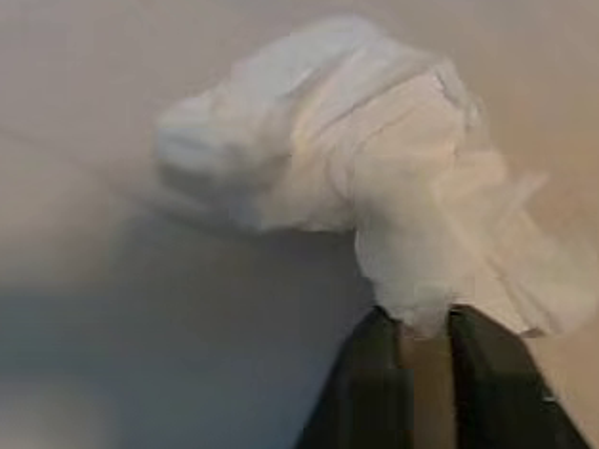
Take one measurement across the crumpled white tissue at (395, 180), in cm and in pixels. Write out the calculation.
Physical span ≈ 2.8 cm
Edge pixels: (357, 254), (455, 66)
Span in the image = √((455 - 357)² + (254 - 66)²) = 212 px
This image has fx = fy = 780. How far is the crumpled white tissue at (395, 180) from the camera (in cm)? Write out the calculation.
Distance from the camera = focal length × physical span / span in the image = 780 × 2.8 / 212 = 10.3 cm
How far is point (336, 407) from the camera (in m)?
0.075
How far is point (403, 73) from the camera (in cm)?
10.1
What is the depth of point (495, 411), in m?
0.074
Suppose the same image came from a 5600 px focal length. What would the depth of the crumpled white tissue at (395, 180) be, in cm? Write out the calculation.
Distance from the camera = focal length × physical span / span in the image = 5600 × 2.8 / 212 = 74.0 cm
